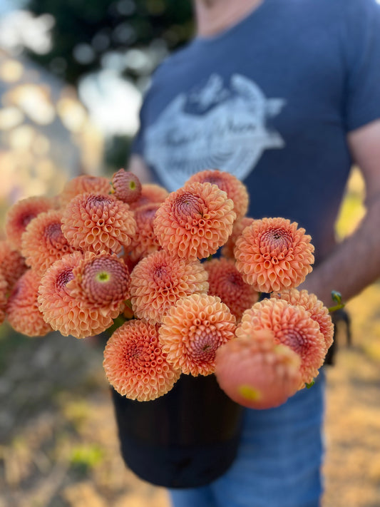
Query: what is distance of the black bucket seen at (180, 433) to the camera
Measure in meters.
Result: Maybe 0.709 m.
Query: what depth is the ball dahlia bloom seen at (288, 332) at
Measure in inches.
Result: Estimated at 19.7 in.
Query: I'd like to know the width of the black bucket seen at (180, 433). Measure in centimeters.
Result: About 17.2 cm.
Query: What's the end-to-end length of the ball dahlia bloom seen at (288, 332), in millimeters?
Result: 88 mm or so.
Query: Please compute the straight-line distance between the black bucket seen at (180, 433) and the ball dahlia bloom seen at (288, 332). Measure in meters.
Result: ~0.292 m
